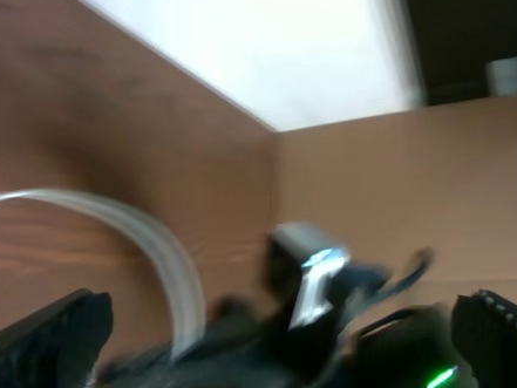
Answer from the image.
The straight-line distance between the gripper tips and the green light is 6.7 inches.
